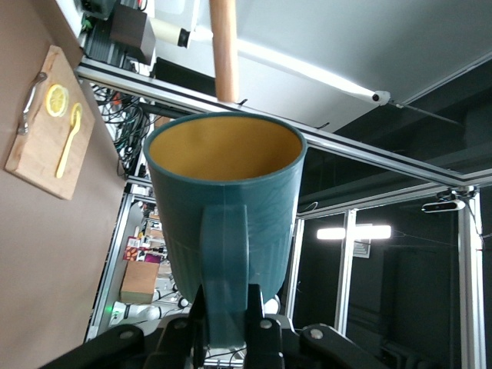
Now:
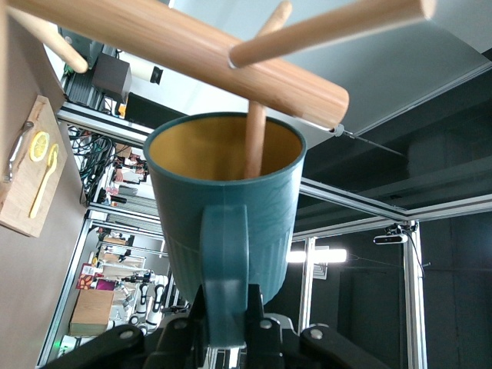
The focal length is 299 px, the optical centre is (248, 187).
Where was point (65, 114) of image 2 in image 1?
[85, 71]
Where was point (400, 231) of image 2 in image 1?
[454, 196]
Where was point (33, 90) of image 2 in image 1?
[45, 39]
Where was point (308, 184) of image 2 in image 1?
[347, 143]
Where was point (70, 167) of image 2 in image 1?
[101, 134]
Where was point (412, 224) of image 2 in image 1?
[470, 189]
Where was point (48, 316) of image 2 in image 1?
[94, 282]
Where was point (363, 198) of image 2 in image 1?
[412, 161]
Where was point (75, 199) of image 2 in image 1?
[112, 170]
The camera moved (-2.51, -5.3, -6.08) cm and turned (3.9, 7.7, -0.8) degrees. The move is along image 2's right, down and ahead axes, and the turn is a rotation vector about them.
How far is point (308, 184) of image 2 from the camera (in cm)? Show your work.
Same point in image 1: (347, 143)
Lens distortion: small
Corrected for the turn = (347, 143) rotated by (-3.9, -7.7, 0.8) degrees = (304, 166)
Parallax in y = 166 - 184 = -18 px
Pixels from centre = 166 - 187 = -21 px
Depth = (focal length × move down - pixels from centre × move ahead) / parallax = (299 × (-5.3) - (-21) × (-6.08)) / (-18) = (-1584.7 - 127.68) / (-18) = -1712.38 / (-18) = 95.1 cm
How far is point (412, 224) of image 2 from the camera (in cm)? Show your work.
Same point in image 1: (470, 189)
Lens distortion: small
Corrected for the turn = (470, 189) rotated by (-3.9, -7.7, 0.8) degrees = (413, 211)
Parallax in y = 211 - 224 = -13 px
Pixels from centre = 211 - 187 = 24 px
Depth = (focal length × move down - pixels from centre × move ahead) / parallax = (299 × (-5.3) - 24 × (-6.08)) / (-13) = (-1584.7 - (-145.92)) / (-13) = -1438.78 / (-13) = 110.7 cm
